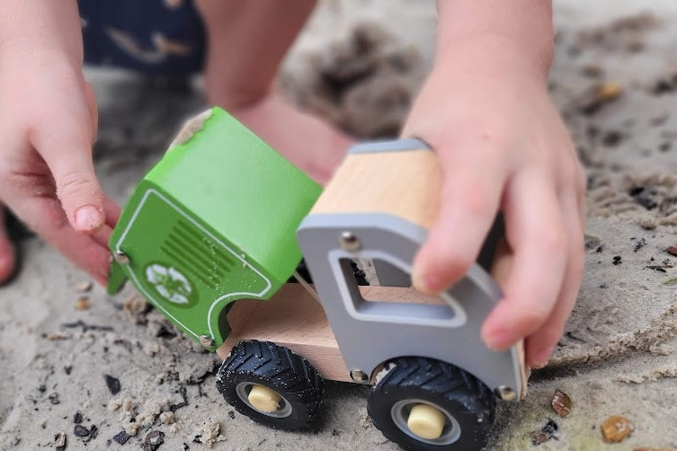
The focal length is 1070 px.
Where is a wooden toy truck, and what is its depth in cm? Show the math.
Position in the image: (317, 284)
Edge pixels: (145, 180), (519, 399)
Apparent size = √((519 − 145)² + (399 − 180)²) = 433 px
Actual size ≈ 16.0 cm
Depth = focal length × actual size ÷ apparent size = 1070 × 16.0 ÷ 433 = 39.5 cm
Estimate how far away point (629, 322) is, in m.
0.427
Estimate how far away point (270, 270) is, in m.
0.387
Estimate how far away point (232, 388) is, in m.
0.418
